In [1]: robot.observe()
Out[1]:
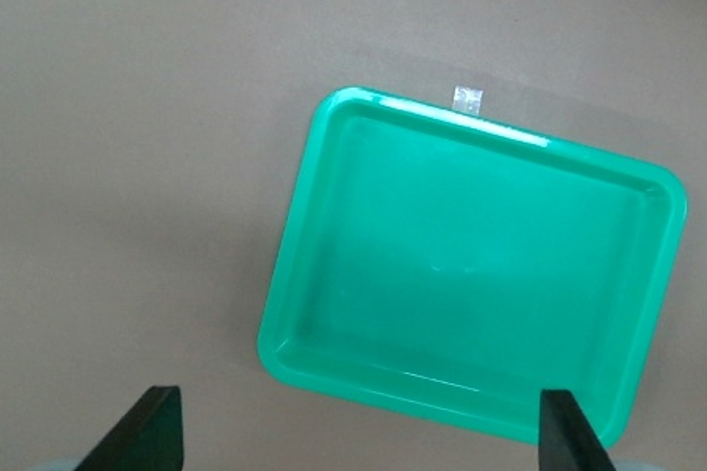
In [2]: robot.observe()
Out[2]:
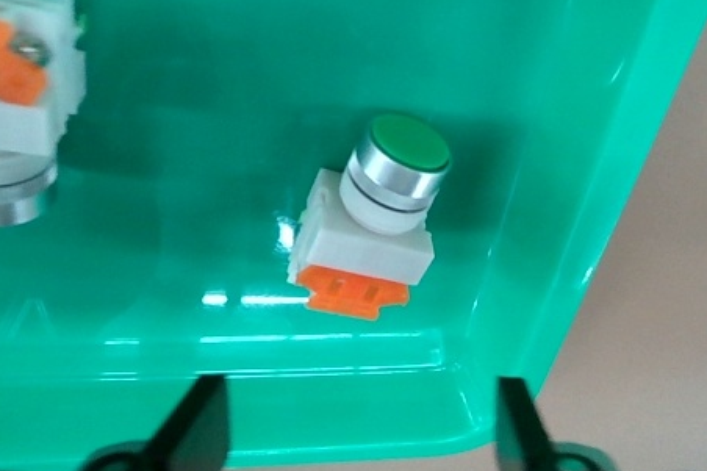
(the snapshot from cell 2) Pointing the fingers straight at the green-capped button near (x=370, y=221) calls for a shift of 0.1 in right and 1.8 in up.
